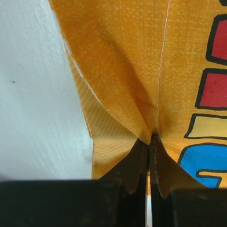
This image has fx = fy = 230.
How far is the orange cloth @ <127, 65> from where the picture was taken? [centimeters]
10.3 cm.
How much do the fingers need to go left or right to get in line with the orange cloth @ <127, 65>? [centimeters]
Left by 1.0 cm.
